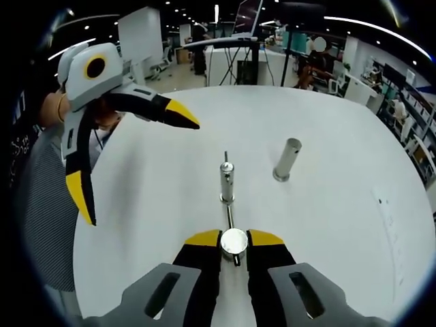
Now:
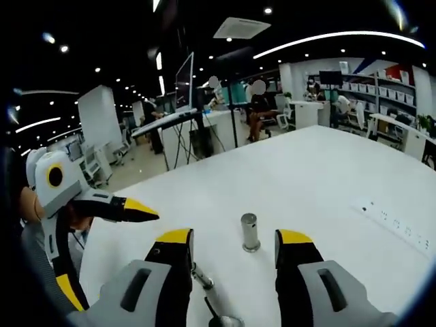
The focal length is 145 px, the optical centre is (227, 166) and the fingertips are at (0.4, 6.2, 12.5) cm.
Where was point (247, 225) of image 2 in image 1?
[291, 149]
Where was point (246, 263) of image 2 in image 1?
[272, 191]
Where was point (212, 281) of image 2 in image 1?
[234, 196]
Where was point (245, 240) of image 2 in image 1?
[278, 167]
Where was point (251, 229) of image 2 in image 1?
[291, 155]
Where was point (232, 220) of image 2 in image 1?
[269, 145]
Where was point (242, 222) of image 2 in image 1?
[287, 144]
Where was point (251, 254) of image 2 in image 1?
[278, 183]
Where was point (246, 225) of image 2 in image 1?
[290, 148]
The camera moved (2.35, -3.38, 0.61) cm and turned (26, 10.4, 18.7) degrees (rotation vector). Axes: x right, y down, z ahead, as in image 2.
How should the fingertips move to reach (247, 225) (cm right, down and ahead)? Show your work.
Match in image 1: (291, 149)
Lens distortion: too large to triangulate
Depth by eye ≈ 15.6 cm
Right of the camera ≈ 2.4 cm
Down from the camera ≈ 6.9 cm
Offset = (right, down, depth) - fingertips = (2.4, 6.9, 15.6) - (0.4, 6.2, 12.5) = (2.0, 0.7, 3.1) cm
Between the fingers? no
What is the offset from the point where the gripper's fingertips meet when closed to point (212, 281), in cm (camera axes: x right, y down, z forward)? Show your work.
Match in image 1: (234, 196)
Lens distortion: too large to triangulate
Depth by eye ≈ 14.3 cm
Right of the camera ≈ -1.9 cm
Down from the camera ≈ 14.9 cm
Offset = (right, down, depth) - fingertips = (-1.9, 14.9, 14.3) - (0.4, 6.2, 12.5) = (-2.3, 8.7, 1.8) cm
Between the fingers? no
